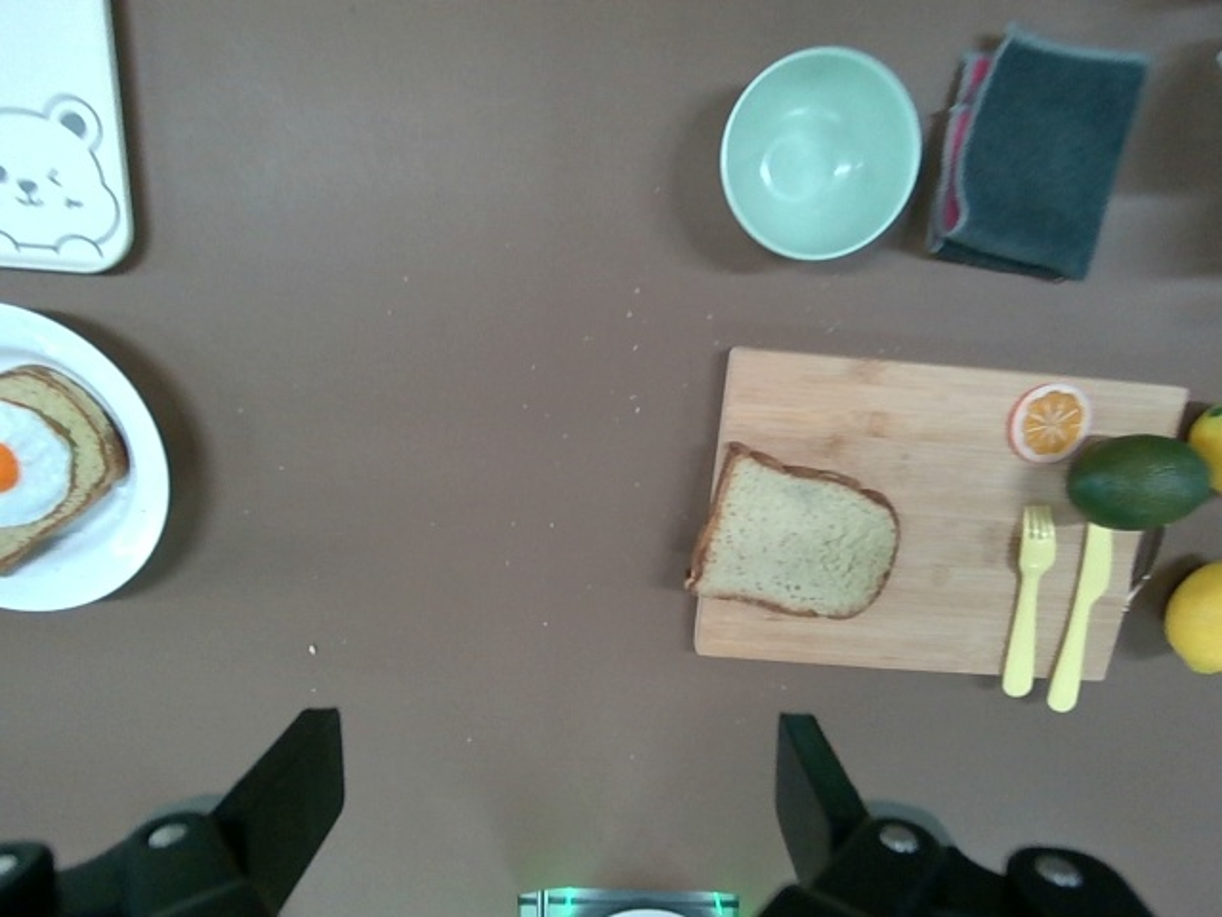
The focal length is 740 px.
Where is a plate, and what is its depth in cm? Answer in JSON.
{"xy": [104, 549], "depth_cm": 54.0}
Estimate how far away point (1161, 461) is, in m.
0.479
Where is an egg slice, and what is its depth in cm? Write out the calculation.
Pixel: (35, 457)
Edge pixels: (36, 413), (36, 520)
Size in the image = 520 − 413 = 107 px
Physical size ≈ 7.5 cm
Distance = focal length × physical size ÷ size in the image = 740 × 7.5 ÷ 107 = 51.9 cm
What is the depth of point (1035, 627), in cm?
56.9
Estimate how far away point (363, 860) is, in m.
0.642
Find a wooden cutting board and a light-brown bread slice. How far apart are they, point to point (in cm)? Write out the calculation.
Wooden cutting board: at (913, 430), depth ≈ 53.1 cm
Light-brown bread slice: at (795, 539), depth ≈ 53.3 cm
Difference across the image ≈ 11.6 cm
Depth difference = 53.3 − 53.1 = 0.2 cm
Total distance = √(difference across the image² + depth difference²) = √(11.6² + 0.2²) = 11.6 cm
